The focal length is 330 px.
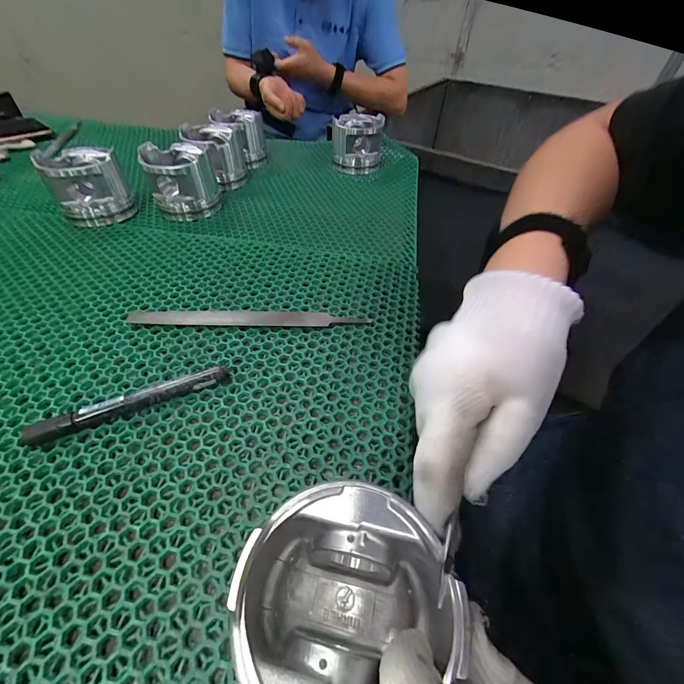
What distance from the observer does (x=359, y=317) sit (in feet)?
1.13

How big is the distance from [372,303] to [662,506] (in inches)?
10.55

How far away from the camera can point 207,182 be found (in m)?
0.47

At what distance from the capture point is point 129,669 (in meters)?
0.17

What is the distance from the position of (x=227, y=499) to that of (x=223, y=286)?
23.4 centimetres

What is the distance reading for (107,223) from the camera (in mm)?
461

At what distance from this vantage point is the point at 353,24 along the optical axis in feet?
2.29

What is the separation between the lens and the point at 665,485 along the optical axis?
0.500 ft

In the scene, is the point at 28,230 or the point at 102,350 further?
the point at 28,230

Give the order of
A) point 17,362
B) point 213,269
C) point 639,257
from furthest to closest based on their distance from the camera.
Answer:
point 213,269, point 17,362, point 639,257

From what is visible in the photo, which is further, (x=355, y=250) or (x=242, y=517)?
(x=355, y=250)

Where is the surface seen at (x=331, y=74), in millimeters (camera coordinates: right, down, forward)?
(-23, -616, 750)

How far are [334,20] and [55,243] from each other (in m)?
0.76

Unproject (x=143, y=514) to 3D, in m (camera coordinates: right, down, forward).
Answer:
(-0.131, 0.114, 0.215)

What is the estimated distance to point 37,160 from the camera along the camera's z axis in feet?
1.32

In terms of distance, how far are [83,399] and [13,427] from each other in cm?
4.8

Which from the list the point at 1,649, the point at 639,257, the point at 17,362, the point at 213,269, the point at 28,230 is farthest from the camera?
the point at 28,230

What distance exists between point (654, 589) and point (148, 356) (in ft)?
1.23

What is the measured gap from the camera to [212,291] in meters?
0.37

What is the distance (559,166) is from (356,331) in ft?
0.69

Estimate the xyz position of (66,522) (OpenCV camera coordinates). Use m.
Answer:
(-0.179, 0.117, 0.211)

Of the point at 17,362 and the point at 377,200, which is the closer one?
the point at 17,362

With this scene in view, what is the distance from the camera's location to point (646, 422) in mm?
270
